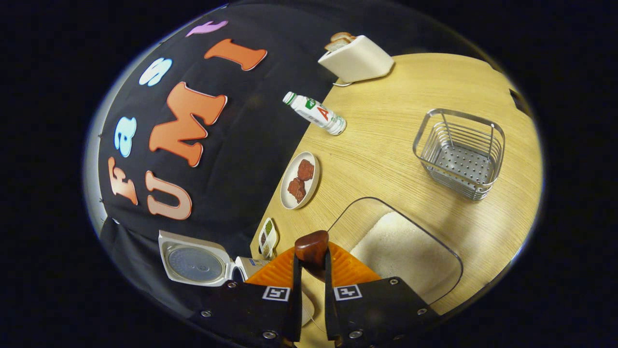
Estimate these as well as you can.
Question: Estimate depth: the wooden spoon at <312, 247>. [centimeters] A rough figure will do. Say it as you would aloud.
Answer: Ten centimetres.

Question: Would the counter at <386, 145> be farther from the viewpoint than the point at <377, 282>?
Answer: Yes.

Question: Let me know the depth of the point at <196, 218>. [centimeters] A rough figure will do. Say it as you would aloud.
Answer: Sixty-five centimetres.

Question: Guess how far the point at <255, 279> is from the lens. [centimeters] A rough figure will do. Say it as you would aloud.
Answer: Seven centimetres.

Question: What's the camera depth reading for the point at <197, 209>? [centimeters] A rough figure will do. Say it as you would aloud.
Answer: Sixty-four centimetres.

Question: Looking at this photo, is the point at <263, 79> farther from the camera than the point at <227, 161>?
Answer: No.

